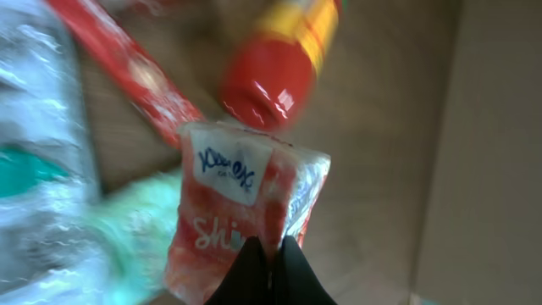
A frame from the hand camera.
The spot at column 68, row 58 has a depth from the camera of 5.5 in.
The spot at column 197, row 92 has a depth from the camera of 8.1 in.
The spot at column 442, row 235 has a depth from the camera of 25.7 in.
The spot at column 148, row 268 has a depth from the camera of 6.6 in.
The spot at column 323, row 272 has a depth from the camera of 14.9 in.
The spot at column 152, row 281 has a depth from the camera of 6.8 in.
